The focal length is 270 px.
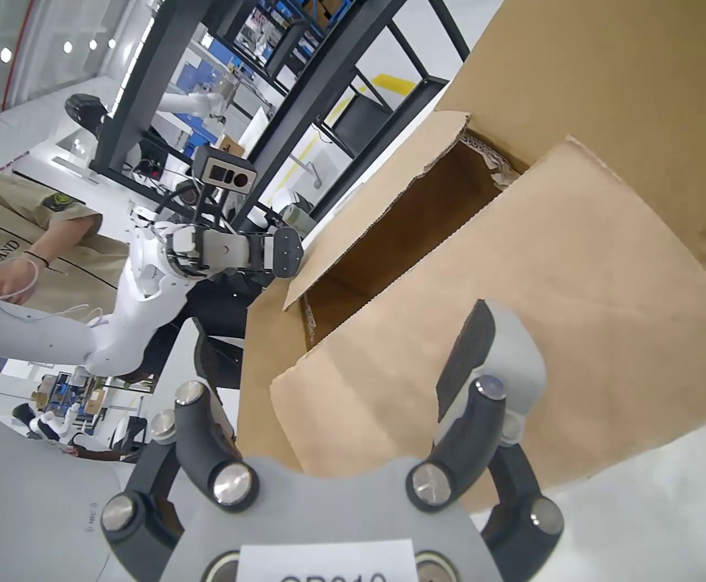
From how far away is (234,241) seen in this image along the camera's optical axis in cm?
30.5

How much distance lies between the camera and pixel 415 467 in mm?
58

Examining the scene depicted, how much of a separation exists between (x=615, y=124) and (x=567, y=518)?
293mm

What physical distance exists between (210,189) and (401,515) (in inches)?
13.43

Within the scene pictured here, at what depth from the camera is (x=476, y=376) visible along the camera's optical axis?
7.5cm

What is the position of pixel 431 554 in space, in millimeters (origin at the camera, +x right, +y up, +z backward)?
(16, -49, -47)

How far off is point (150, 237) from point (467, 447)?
1.398 ft

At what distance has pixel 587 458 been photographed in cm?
9.9

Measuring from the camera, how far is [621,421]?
95 mm

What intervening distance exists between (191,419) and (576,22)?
0.998 feet

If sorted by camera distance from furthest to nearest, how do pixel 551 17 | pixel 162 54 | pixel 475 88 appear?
pixel 162 54 > pixel 475 88 > pixel 551 17

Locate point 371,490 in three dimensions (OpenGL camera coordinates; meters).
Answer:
(0.006, -0.043, -0.056)

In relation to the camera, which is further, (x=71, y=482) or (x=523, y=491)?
(x=71, y=482)

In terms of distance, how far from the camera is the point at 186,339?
100 millimetres

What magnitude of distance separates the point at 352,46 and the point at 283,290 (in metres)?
0.60

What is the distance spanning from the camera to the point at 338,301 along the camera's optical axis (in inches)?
13.88

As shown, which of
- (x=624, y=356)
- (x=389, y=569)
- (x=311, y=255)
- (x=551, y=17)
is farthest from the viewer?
(x=311, y=255)

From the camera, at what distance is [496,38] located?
21.1 centimetres

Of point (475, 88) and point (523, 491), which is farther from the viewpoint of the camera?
point (475, 88)

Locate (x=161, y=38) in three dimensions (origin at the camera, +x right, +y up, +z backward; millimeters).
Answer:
(-342, 468, -454)

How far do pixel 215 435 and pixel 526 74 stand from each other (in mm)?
284

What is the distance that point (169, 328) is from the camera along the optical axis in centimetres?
76.2

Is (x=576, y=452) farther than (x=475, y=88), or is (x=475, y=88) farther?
(x=475, y=88)
